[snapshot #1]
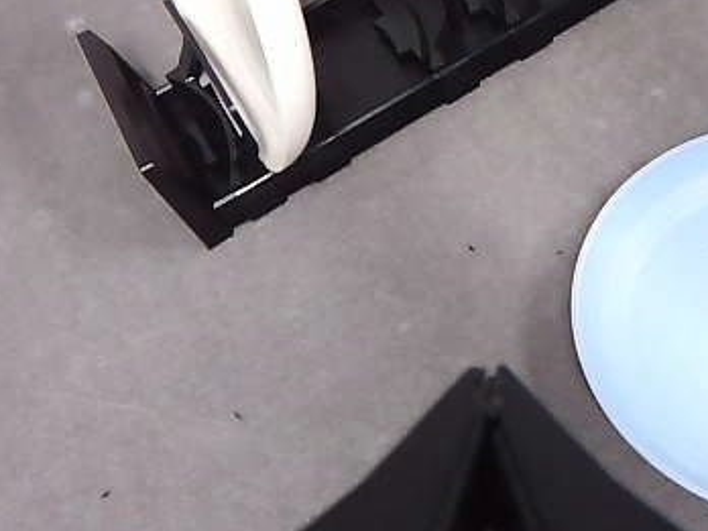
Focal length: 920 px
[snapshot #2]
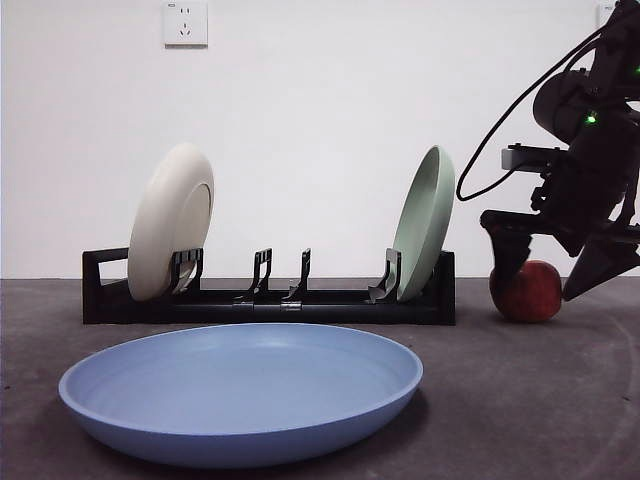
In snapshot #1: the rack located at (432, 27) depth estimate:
54cm
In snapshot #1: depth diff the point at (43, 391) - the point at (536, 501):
44cm
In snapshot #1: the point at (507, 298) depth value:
47cm
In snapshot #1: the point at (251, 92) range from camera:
50cm
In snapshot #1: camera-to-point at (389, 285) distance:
49cm
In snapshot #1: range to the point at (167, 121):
56cm
